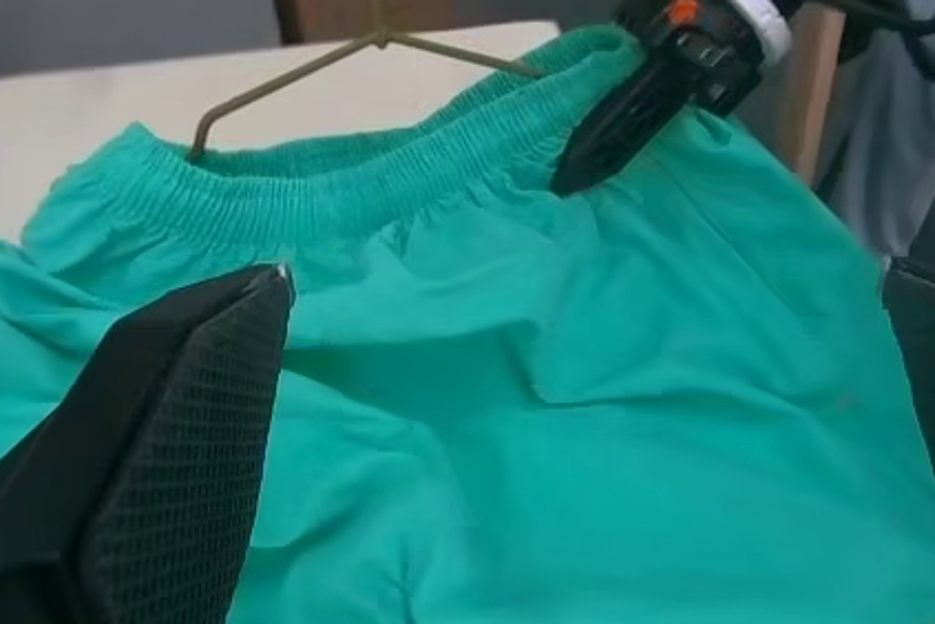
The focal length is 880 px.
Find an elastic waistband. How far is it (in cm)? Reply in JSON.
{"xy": [295, 195], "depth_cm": 31.3}
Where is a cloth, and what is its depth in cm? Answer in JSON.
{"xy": [600, 474], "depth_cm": 28.8}
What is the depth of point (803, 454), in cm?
29.5
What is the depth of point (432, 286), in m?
0.31
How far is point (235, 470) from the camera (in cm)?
8.5
